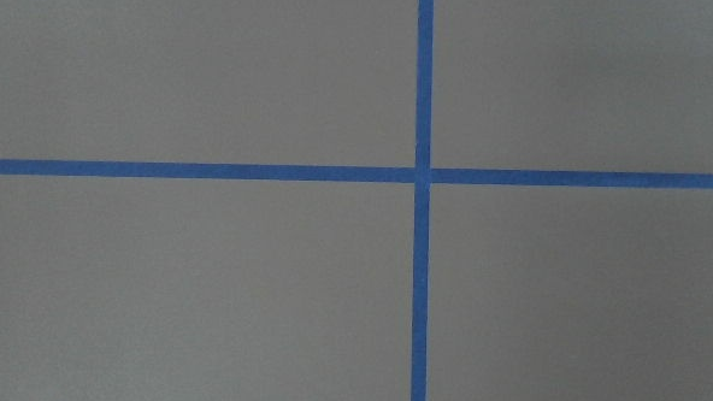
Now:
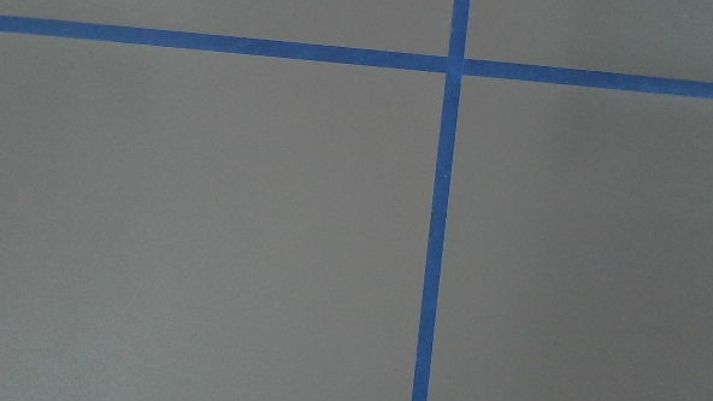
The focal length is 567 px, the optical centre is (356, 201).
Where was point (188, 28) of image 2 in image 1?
[168, 159]
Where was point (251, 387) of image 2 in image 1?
out of view
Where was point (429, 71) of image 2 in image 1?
[399, 182]
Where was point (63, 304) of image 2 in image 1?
out of view
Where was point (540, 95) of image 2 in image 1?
[505, 197]
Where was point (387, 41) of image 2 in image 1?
[356, 157]
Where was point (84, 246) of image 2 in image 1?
[83, 371]
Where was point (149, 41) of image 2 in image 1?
[133, 174]
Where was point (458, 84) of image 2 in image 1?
[427, 192]
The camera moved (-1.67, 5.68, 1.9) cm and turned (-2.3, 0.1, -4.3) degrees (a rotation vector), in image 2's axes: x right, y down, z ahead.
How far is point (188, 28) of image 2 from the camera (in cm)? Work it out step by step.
Match in image 1: (168, 159)
Lens distortion: small
Corrected for the turn = (168, 159) rotated by (2.3, -0.1, 4.3) degrees = (171, 122)
Disparity in y = 122 - 28 = 94 px
Pixels from centre = 122 - 201 = -79 px
Depth = (focal length · move down - pixels from centre · move ahead) / disparity = (567 · 5.68 - (-79) · 1.9) / 94 = (3220.56 - (-150.1)) / 94 = 3370.66 / 94 = 35.9 cm
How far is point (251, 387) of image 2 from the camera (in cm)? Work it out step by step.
Match in image 1: out of view, so can't triangulate
Depth ≈ 37.8 cm
